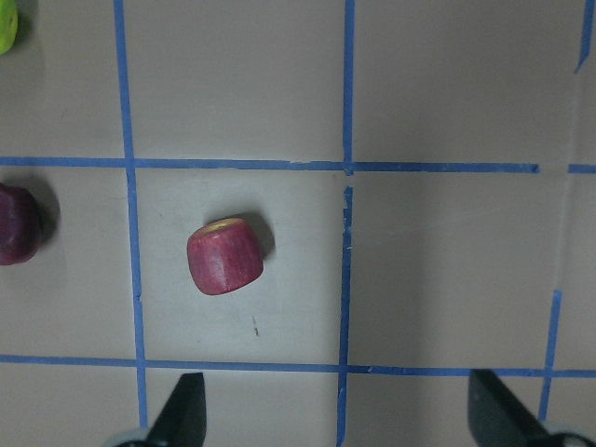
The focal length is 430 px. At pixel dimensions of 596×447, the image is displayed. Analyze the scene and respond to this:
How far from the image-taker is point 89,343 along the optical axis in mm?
514

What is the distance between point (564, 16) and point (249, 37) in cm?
32.2

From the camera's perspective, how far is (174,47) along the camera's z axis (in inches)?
17.74

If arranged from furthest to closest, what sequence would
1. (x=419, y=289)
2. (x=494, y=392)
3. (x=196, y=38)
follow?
(x=419, y=289) → (x=196, y=38) → (x=494, y=392)

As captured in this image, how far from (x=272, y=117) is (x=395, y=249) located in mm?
198

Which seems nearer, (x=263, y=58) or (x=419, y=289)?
(x=263, y=58)

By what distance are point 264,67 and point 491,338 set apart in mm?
397

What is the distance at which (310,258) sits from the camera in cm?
48.9

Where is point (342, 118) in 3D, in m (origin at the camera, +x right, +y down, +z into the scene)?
(0.044, -0.113, 0.460)

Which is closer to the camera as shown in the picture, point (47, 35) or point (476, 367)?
point (47, 35)

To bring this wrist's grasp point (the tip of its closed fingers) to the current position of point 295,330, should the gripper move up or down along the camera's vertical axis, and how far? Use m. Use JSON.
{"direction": "down", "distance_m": 0.065}

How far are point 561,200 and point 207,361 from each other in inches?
17.36

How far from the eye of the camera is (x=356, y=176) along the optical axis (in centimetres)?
47.0

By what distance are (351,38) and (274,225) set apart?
0.213 metres

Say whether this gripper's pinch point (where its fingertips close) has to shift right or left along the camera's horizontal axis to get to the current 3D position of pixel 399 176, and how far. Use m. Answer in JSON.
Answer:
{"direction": "right", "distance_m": 0.096}

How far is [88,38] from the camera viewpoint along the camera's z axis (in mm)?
451

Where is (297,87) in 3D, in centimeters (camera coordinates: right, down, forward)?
(-0.3, -14.6, 45.5)

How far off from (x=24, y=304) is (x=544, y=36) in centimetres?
64.5

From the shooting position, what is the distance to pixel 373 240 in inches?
19.02

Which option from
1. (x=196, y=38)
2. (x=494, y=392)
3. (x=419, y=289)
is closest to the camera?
(x=494, y=392)

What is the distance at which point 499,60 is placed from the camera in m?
0.445

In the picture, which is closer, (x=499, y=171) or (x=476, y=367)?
(x=499, y=171)

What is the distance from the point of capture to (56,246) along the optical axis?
49.4 cm

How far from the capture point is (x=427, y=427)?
1.721 feet

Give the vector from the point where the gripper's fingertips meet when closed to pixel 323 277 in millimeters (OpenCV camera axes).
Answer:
(14, 3, 333)

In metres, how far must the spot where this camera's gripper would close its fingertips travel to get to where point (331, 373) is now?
0.374

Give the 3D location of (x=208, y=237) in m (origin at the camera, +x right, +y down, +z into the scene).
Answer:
(-0.093, 0.013, 0.433)
